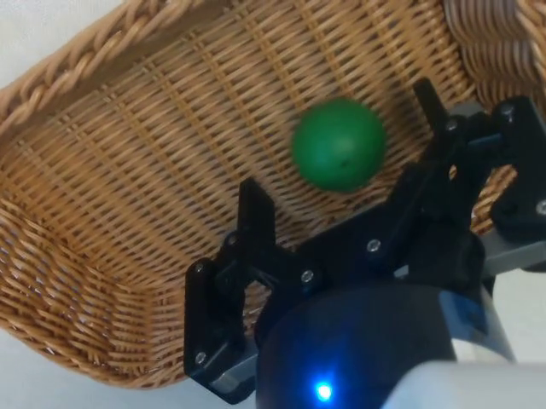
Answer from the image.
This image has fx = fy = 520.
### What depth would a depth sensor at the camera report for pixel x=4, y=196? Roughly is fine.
About 29 centimetres

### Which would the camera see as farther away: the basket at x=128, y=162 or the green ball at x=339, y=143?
The basket

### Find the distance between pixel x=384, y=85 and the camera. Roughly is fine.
About 26 centimetres

